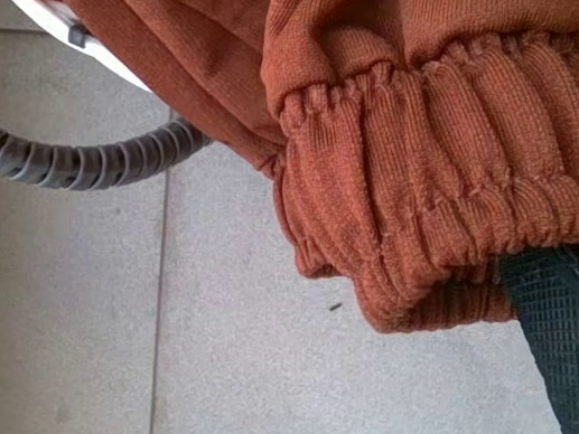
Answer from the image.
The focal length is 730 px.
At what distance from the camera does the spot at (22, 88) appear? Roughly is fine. 583 mm
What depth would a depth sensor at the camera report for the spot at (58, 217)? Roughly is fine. 606 mm
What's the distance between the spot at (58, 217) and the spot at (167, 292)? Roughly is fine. 114 mm
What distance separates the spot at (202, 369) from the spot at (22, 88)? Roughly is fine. 287 mm
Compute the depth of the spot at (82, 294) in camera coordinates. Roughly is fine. 621 mm
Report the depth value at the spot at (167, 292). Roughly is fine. 622 mm
